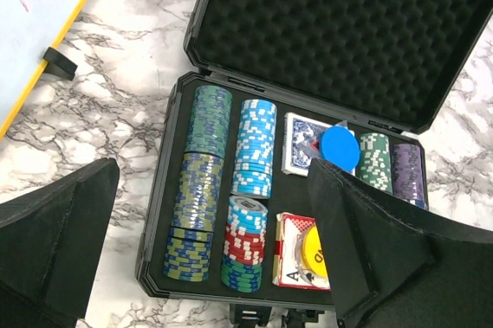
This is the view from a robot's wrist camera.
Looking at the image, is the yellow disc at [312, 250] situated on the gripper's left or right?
Right.
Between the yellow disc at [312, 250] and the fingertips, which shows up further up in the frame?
The fingertips.
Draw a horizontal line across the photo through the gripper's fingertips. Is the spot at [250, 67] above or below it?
Above.
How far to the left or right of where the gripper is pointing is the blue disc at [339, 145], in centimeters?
12.6 cm right.
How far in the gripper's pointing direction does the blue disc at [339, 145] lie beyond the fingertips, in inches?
5.2 in.
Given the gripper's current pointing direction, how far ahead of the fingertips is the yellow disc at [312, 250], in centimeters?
3.0 cm.
